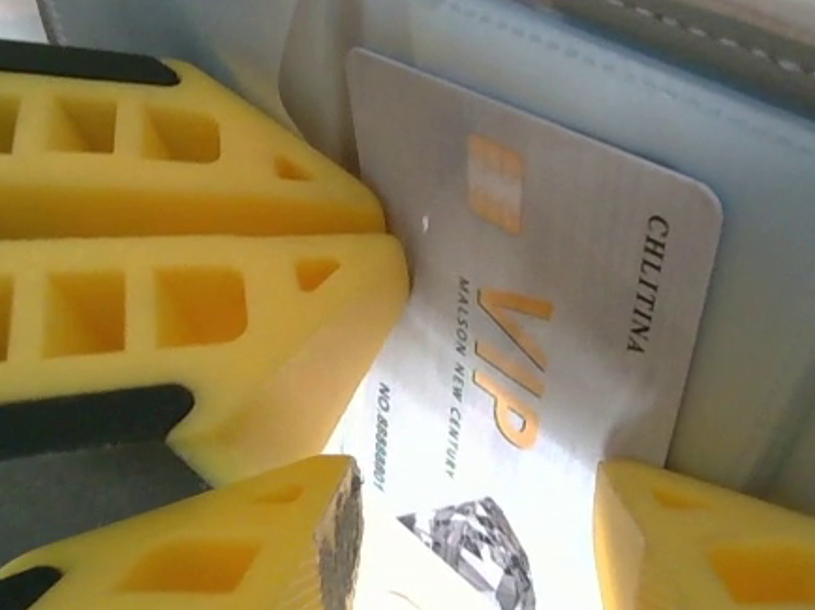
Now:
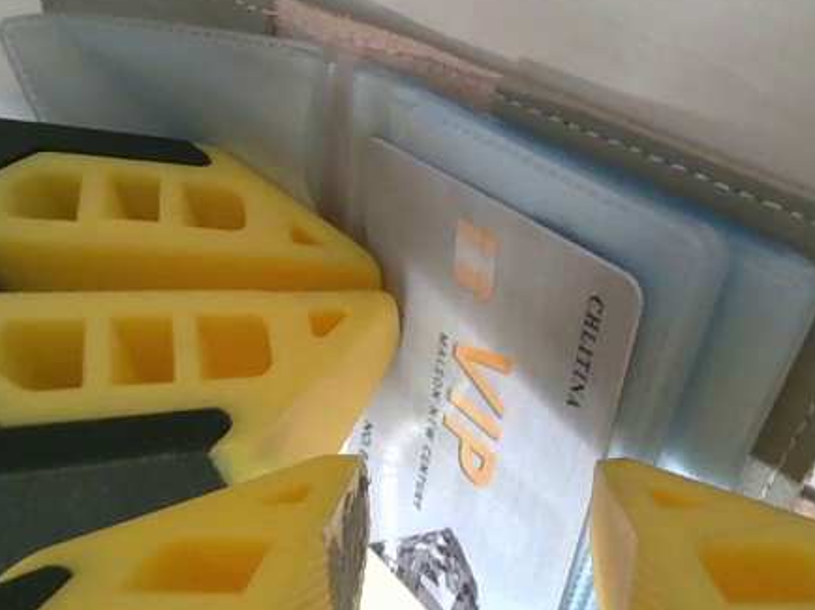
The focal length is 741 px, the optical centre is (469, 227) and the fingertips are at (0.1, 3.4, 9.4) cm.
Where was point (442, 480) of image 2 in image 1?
[476, 445]
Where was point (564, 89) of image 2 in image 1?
out of view
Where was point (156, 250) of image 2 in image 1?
[108, 188]
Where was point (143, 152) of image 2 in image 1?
[96, 70]
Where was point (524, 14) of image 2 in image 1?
out of view
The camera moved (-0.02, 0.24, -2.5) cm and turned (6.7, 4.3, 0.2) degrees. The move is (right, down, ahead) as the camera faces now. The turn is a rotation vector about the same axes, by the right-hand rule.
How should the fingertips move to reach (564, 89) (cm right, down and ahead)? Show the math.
Same point in image 1: out of view, so can't triangulate
Estimated depth ≈ 10.4 cm
Right of the camera = (x − centre x) × depth ÷ focal length = (564 − 469) × 10.4 ÷ 741 = 1.3 cm
Down from the camera = (y − centre y) × depth ÷ focal length = (89 − 227) × 10.4 ÷ 741 = -1.9 cm
From the fingertips = (right, down, depth) − fingertips = (1.3, -1.9, 10.4) − (0.1, 3.4, 9.4) = (1.2, -5.3, 1.0) cm
Between the fingers? no
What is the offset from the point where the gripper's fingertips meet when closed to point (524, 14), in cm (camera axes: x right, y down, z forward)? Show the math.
Same point in image 1: out of view, so can't triangulate
Estimated depth ≈ 10.4 cm
Right of the camera = (x − centre x) × depth ÷ focal length = (524 − 469) × 10.4 ÷ 741 = 0.8 cm
Down from the camera = (y − centre y) × depth ÷ focal length = (14 − 227) × 10.4 ÷ 741 = -3.0 cm
From the fingertips = (right, down, depth) − fingertips = (0.8, -3.0, 10.4) − (0.1, 3.4, 9.4) = (0.7, -6.4, 1.0) cm
Between the fingers? no
